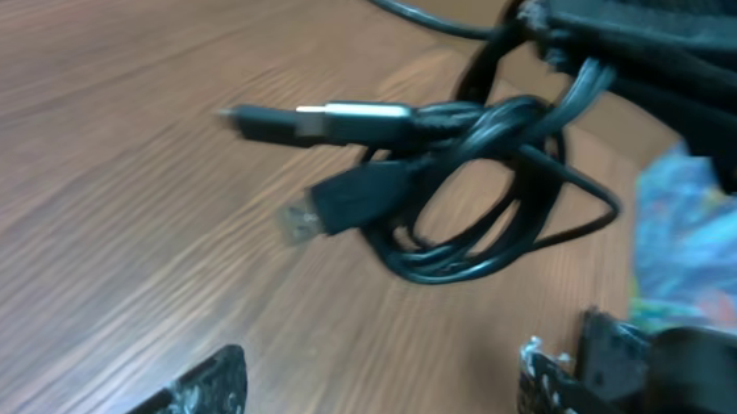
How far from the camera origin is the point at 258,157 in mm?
470

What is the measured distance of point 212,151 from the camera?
1.492ft

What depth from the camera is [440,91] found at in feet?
2.218

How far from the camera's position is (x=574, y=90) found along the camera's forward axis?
0.375 ft

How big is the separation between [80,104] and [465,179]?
434mm

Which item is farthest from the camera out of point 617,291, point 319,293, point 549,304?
point 617,291

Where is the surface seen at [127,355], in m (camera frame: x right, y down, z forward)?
(-0.172, 0.107, 0.309)

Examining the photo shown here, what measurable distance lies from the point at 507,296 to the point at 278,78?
0.393 meters

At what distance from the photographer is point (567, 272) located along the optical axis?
1.658 ft

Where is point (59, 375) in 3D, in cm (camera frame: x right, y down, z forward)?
(-20.6, 11.3, 29.0)

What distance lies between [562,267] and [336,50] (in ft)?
1.462

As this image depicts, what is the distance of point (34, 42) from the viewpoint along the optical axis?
0.475 m

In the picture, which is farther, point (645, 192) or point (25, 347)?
point (645, 192)

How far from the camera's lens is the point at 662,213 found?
0.773 metres

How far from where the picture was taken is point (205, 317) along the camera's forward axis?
0.344 meters

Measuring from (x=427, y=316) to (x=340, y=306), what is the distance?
86 millimetres

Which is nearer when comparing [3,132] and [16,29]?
[3,132]
